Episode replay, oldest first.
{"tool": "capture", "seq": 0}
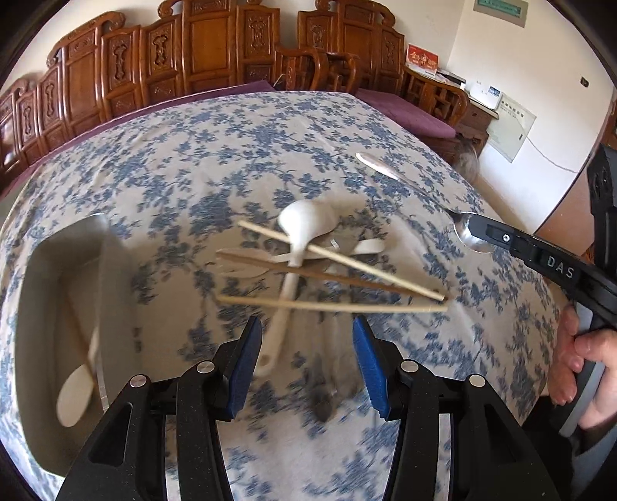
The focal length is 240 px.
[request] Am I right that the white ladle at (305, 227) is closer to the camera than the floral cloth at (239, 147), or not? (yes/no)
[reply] Yes
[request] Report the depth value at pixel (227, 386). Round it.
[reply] 0.07 metres
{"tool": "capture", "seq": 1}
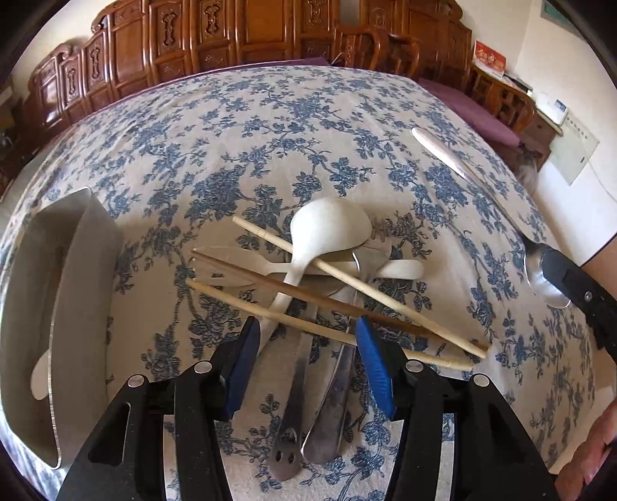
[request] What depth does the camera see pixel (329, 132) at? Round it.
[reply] 0.24 metres
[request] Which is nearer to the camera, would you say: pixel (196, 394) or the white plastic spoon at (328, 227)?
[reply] Pixel (196, 394)
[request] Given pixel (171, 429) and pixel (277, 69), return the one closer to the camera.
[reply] Pixel (171, 429)
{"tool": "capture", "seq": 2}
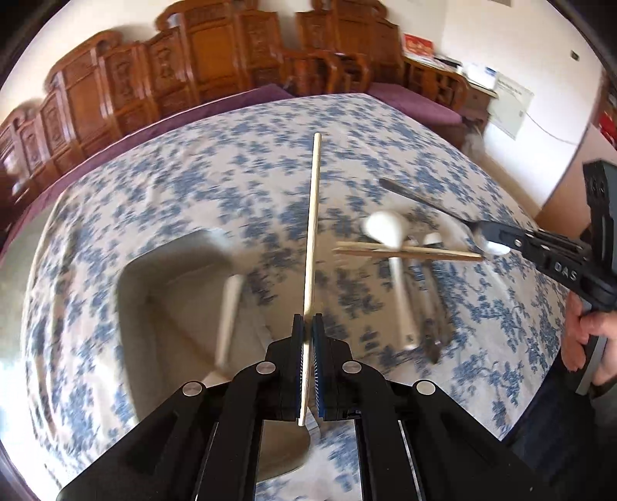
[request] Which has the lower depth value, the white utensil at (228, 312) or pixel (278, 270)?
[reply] The white utensil at (228, 312)
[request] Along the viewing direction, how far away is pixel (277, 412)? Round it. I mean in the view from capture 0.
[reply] 0.13 metres
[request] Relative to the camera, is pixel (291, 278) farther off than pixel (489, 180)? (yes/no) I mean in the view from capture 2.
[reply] No
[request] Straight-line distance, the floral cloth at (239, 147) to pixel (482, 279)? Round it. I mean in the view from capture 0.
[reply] 0.37 metres
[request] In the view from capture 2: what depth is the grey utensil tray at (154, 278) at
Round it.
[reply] 0.21 metres
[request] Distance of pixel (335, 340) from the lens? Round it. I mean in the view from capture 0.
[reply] 0.17 metres
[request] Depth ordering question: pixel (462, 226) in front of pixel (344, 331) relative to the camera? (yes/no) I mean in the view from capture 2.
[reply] No
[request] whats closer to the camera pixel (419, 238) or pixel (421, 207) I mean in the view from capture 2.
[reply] Pixel (419, 238)
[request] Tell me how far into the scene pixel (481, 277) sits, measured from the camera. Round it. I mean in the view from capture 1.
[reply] 0.16 metres
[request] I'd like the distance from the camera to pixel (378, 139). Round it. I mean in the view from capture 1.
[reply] 0.25 metres
